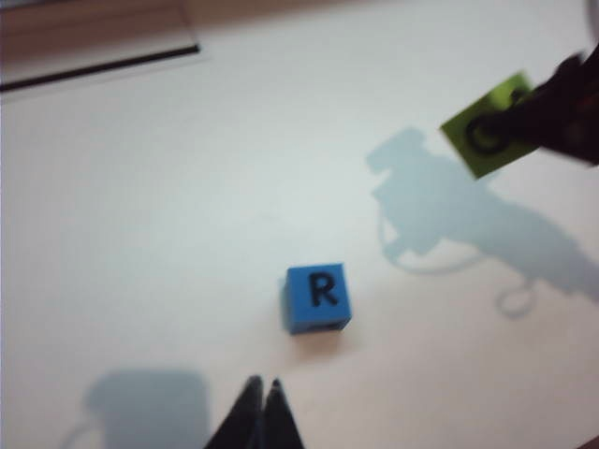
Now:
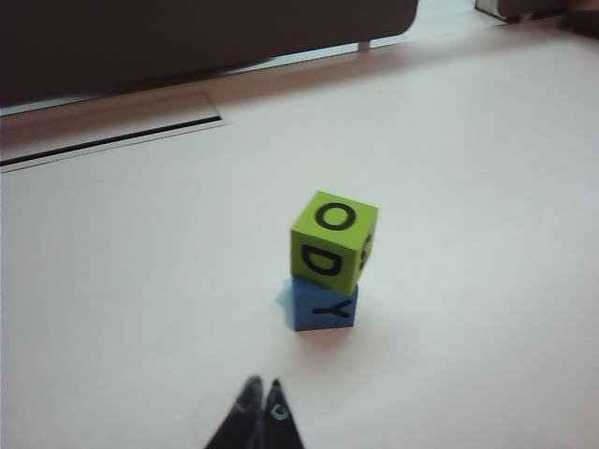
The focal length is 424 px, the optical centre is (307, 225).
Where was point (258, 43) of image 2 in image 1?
out of view
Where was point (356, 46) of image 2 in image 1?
out of view
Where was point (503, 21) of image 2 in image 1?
out of view
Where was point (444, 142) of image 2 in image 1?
[443, 110]
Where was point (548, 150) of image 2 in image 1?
hidden
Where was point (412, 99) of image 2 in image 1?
[419, 40]
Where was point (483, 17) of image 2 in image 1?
out of view
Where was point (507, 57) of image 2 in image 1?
out of view
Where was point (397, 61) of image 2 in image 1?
out of view
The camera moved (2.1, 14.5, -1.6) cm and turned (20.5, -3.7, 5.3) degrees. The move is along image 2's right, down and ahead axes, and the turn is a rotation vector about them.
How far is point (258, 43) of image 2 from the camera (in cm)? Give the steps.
Match in image 1: out of view, so can't triangulate
Estimated depth ~ 69.7 cm
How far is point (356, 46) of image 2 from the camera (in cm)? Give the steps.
Match in image 1: out of view, so can't triangulate
Estimated depth ~ 82.0 cm
